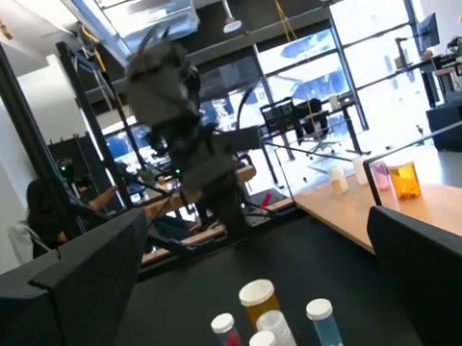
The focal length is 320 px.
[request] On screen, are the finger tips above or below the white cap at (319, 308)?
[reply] above
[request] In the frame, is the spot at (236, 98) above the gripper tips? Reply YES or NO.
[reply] YES
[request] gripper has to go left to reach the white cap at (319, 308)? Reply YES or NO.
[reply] NO
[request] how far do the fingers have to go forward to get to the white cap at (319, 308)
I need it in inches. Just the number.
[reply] 6.1
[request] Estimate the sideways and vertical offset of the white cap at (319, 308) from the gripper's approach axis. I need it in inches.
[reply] 2.9 right and 7.3 down
